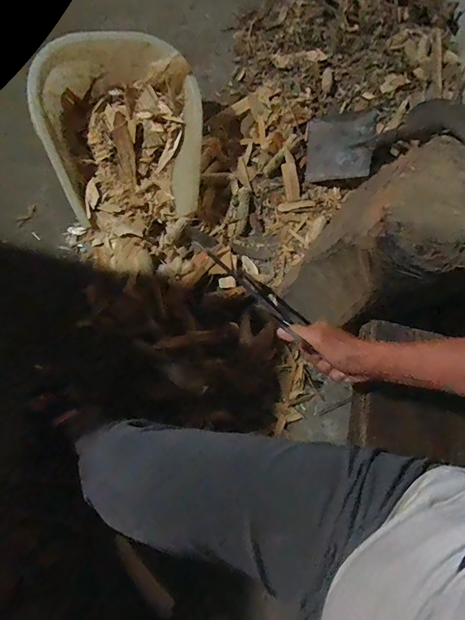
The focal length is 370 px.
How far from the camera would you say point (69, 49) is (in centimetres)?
90.8

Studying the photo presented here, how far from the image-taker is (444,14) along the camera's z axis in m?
1.336

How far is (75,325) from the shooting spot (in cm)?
91.7

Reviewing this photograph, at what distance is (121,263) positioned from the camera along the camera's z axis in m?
0.939

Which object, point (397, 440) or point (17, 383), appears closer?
point (397, 440)

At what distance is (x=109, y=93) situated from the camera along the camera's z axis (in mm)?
1023

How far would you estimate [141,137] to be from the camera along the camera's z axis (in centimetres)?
102.7

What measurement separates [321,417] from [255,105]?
37.38 inches

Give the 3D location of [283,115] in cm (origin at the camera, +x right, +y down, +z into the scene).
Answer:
(15.9, -60.4, 115.2)

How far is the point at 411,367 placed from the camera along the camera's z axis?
0.430 metres

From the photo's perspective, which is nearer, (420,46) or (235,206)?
(235,206)

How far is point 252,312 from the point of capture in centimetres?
95.5

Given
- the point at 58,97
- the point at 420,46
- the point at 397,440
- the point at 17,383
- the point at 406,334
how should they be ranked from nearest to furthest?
the point at 397,440 < the point at 406,334 < the point at 17,383 < the point at 58,97 < the point at 420,46

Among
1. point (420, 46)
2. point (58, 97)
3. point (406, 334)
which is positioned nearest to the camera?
point (406, 334)

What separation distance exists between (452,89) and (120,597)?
1.765 meters

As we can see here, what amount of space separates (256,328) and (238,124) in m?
0.655

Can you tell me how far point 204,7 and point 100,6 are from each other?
0.342m

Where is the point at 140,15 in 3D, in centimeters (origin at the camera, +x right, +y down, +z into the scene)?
(-30.6, -97.8, 123.1)

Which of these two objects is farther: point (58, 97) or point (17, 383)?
point (58, 97)

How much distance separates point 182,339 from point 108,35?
77.6 centimetres

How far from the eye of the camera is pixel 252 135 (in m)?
1.140

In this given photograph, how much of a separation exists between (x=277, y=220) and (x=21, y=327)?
0.731m

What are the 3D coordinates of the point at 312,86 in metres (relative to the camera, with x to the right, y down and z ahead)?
(0.260, -0.725, 1.199)
